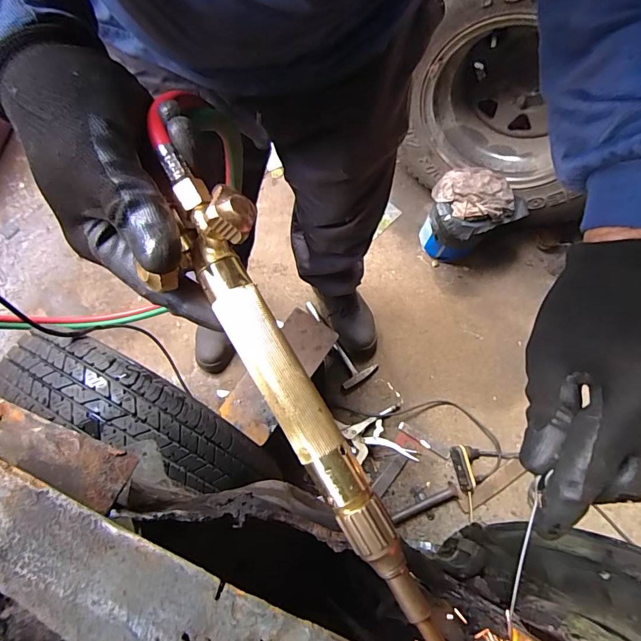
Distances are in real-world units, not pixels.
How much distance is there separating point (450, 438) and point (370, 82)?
90.0 centimetres

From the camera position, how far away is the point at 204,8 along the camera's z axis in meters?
0.317

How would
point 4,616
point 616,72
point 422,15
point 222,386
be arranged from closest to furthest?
point 4,616 < point 616,72 < point 422,15 < point 222,386

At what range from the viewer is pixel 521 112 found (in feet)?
3.928

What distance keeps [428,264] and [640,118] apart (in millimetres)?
1086

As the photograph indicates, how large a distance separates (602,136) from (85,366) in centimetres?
59.0

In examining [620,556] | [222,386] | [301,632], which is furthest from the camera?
[222,386]

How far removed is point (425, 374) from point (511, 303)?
0.359 metres

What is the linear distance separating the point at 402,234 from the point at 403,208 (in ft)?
0.309

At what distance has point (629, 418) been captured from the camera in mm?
206

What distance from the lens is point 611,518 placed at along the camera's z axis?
1.047 m

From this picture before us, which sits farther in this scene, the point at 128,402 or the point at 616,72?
the point at 128,402

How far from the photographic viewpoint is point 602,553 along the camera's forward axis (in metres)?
0.295

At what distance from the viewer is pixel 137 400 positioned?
0.526 meters

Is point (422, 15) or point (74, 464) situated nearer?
point (74, 464)

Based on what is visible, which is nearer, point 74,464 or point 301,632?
point 301,632

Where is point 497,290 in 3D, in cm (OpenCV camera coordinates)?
(53.7, -8.7, 128.4)

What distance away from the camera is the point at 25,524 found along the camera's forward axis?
13.3 cm

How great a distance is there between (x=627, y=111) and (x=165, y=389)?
0.539 m

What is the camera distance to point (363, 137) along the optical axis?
1.827 feet

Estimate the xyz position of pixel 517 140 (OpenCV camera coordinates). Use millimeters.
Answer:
(540, -493, 1196)

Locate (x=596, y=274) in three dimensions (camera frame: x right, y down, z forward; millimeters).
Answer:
(158, -25, 245)

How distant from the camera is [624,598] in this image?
0.297 metres
